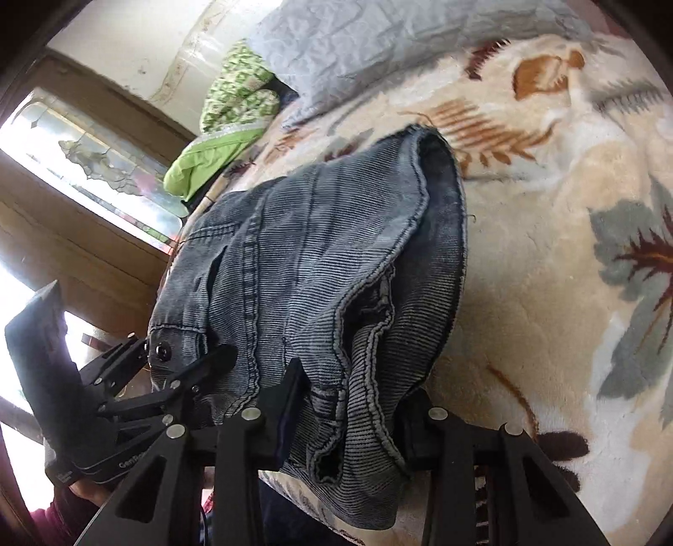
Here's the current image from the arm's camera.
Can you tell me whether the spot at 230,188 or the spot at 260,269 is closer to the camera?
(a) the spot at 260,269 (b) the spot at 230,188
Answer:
(a)
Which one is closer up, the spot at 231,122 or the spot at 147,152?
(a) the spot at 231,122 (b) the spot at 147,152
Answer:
(a)
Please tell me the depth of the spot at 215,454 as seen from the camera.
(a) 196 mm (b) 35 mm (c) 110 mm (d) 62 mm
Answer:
(d)
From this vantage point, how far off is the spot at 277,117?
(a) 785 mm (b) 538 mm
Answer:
(b)
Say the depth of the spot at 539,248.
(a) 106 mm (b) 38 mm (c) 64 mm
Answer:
(a)
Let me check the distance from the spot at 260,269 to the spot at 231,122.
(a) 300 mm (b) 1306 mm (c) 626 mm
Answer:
(c)
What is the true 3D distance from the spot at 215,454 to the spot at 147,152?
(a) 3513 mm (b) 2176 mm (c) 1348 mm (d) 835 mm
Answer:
(c)
